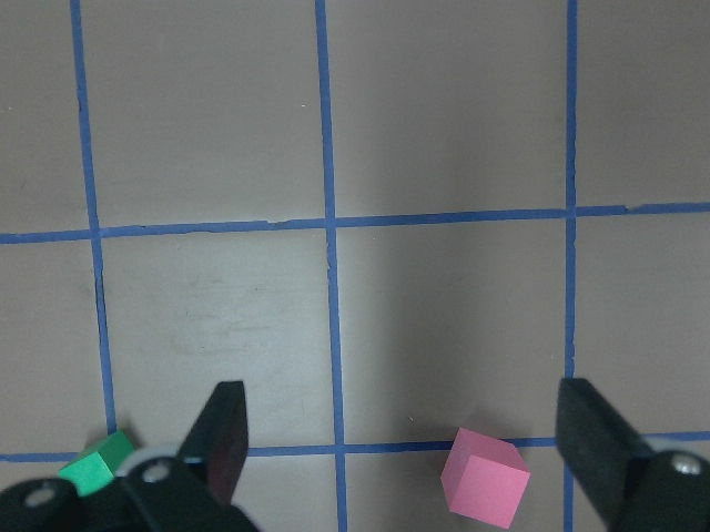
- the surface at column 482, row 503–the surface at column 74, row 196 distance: 490mm
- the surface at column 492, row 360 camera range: 518mm
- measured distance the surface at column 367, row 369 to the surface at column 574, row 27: 394mm
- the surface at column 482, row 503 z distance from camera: 466mm
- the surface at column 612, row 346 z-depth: 517mm
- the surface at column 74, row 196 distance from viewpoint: 512mm
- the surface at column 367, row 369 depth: 519mm
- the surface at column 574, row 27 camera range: 499mm
